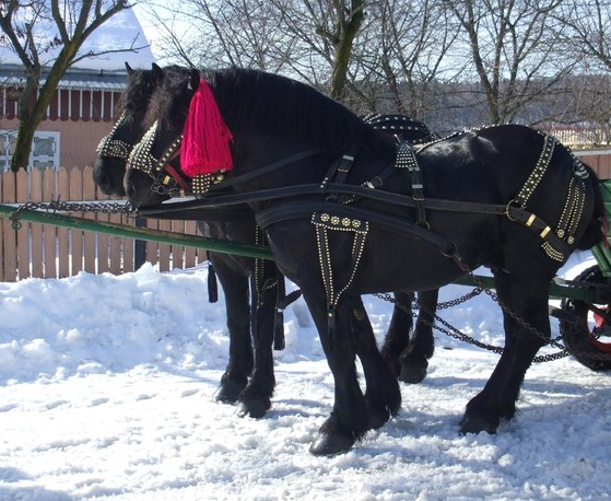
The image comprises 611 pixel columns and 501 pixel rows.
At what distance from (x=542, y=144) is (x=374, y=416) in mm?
1786

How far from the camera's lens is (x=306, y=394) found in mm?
5329

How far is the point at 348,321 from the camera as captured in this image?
13.6 ft

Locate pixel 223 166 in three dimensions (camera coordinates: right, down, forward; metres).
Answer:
(-0.41, -0.42, 4.03)

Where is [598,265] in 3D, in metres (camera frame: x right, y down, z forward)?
(2.00, 0.10, 5.56)

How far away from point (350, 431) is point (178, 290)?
3.38 meters

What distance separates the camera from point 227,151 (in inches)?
159

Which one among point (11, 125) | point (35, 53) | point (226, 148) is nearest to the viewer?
point (226, 148)

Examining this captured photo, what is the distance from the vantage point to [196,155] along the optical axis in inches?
153

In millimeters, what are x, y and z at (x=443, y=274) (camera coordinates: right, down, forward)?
(728, 124, 4305)

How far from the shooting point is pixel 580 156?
12.0 m

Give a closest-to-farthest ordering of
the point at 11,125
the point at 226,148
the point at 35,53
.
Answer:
the point at 226,148, the point at 35,53, the point at 11,125

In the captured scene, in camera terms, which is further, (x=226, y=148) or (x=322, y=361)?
(x=322, y=361)

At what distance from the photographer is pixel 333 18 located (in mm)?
11419

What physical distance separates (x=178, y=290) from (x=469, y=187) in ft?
11.9

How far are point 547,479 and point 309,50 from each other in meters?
9.43

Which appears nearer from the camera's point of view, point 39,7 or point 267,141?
point 267,141

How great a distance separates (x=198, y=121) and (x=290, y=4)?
28.2 ft

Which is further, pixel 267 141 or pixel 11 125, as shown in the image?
pixel 11 125

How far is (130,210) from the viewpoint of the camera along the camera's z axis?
4384 millimetres

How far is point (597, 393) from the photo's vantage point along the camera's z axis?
16.8 ft

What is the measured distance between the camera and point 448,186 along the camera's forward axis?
14.0 feet

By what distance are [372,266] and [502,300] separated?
1027mm
